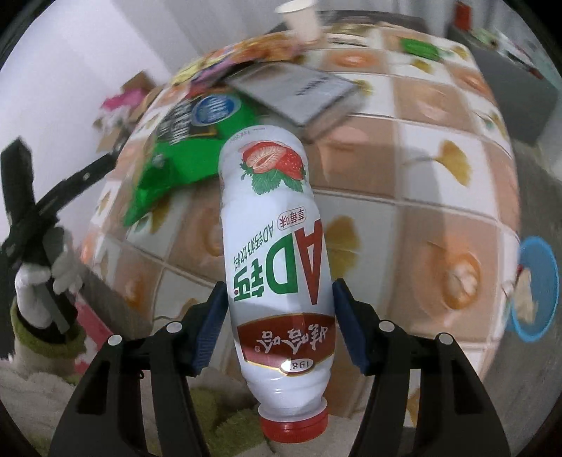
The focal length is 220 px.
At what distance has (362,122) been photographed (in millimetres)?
185

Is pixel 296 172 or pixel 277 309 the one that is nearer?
pixel 277 309

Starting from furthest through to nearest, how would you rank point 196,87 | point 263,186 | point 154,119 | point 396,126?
point 154,119, point 196,87, point 396,126, point 263,186

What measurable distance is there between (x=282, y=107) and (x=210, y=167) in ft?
0.304

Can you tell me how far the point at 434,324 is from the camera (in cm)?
10.8

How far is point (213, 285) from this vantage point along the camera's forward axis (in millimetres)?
173

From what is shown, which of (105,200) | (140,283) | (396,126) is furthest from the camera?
(105,200)

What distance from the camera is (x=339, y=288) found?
0.102 m

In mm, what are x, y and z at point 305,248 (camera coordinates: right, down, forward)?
(13, 8, 102)

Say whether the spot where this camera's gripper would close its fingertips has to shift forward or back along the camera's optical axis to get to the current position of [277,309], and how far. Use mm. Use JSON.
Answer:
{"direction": "back", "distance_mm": 38}

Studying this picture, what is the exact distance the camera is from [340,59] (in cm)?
23.9

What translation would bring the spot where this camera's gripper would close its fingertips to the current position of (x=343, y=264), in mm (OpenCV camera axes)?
(45, -14, 17)

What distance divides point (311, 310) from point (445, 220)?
0.412 feet

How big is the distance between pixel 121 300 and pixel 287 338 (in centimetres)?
23.4

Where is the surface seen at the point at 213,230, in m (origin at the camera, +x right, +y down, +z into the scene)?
(-0.060, -0.002, 0.193)

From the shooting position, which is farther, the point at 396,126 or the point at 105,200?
the point at 105,200

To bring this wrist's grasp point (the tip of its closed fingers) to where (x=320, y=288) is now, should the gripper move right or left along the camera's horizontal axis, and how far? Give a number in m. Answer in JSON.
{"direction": "right", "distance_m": 0.019}

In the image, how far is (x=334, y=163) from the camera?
177 mm

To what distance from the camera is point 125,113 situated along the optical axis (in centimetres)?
81.6

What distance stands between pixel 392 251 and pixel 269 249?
0.091 meters

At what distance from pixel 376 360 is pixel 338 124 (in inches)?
8.02

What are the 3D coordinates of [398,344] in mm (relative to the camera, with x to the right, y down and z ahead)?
(44, 41, 62)

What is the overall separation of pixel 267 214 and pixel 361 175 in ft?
0.335

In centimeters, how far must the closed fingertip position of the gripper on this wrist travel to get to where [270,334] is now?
4.2

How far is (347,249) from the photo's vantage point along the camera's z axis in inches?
5.86

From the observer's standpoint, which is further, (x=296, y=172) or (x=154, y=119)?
(x=154, y=119)

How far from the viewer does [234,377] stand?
14.0 cm
